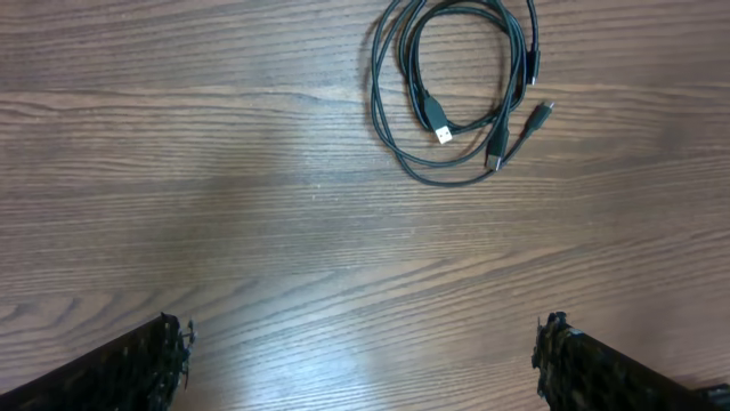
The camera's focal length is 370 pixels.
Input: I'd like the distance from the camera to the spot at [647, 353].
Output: 43.8 cm
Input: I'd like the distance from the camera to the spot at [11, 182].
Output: 27.6 cm
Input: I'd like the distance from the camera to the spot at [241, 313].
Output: 32.9 cm
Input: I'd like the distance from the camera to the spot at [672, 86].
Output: 38.2 cm
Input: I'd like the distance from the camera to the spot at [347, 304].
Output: 34.8 cm
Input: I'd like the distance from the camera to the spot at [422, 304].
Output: 36.5 cm
